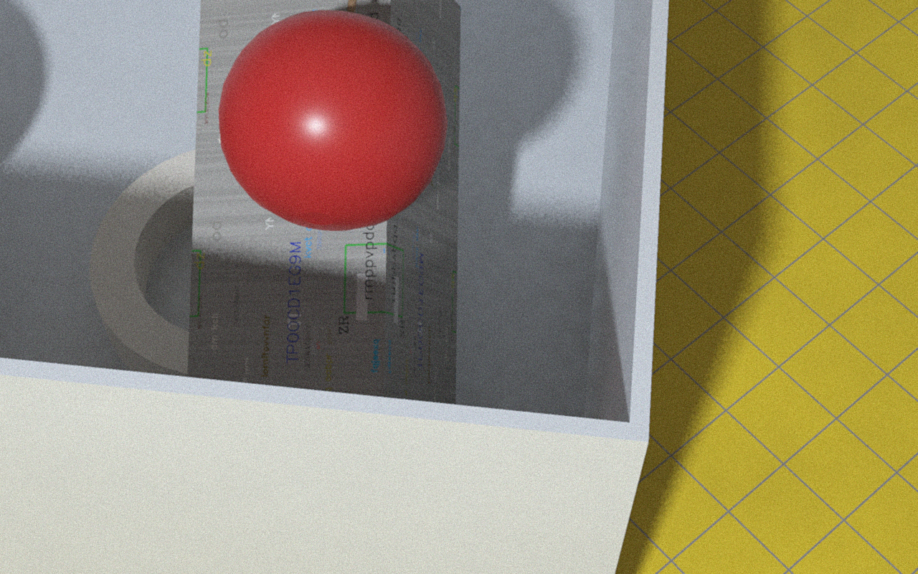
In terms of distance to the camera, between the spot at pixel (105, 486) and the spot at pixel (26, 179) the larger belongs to the spot at pixel (26, 179).
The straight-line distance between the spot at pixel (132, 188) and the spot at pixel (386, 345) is 18.7 centimeters.
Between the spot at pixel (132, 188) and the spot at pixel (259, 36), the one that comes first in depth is the spot at pixel (259, 36).
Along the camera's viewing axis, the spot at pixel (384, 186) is 38.6 centimeters out.
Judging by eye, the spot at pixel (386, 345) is 42.9 centimeters from the camera.
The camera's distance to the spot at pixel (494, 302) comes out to 56.9 centimeters.
